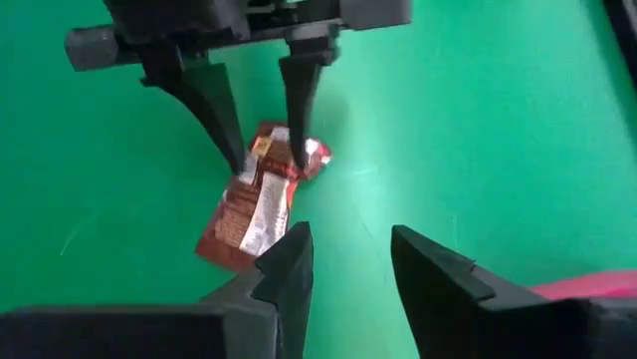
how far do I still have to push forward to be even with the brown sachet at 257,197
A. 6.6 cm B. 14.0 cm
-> B
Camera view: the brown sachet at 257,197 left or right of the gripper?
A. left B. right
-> A
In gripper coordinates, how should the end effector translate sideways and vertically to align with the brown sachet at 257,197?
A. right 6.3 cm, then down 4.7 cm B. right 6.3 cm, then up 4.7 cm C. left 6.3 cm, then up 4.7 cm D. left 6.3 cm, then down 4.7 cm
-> D
